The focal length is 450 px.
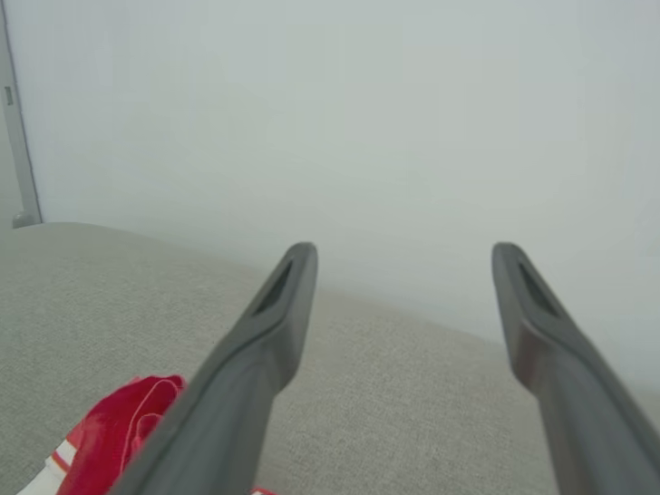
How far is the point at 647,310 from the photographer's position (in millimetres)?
501

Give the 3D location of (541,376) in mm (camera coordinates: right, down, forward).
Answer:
(38, 23, 75)

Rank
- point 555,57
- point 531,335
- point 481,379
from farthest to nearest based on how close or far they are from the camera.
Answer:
point 555,57
point 481,379
point 531,335

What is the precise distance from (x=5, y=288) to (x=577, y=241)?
655 millimetres

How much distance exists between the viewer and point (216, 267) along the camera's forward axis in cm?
60.5

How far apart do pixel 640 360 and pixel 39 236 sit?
2.742 ft

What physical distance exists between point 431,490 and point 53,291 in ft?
1.433

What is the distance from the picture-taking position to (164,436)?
68 millimetres

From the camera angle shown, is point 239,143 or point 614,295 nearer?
point 614,295

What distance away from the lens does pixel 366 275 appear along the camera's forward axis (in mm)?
696

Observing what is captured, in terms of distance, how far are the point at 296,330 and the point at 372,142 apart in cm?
56.3

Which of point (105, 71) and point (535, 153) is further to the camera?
point (105, 71)

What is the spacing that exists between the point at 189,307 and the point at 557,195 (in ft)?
1.461

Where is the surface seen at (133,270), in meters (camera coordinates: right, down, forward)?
(-0.234, 0.026, 0.576)

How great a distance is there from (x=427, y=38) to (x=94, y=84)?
654 millimetres

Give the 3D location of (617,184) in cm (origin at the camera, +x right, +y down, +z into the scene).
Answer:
(33.8, -7.5, 47.7)

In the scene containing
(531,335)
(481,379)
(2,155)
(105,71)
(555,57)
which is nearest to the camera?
(531,335)

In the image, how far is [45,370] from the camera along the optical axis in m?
0.395

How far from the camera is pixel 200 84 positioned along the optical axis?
752mm

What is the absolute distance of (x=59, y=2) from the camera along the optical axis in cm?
86.3

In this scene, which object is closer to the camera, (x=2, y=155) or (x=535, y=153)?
(x=535, y=153)

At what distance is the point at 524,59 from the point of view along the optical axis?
0.490 meters

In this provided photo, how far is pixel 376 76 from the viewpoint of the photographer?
0.591 meters
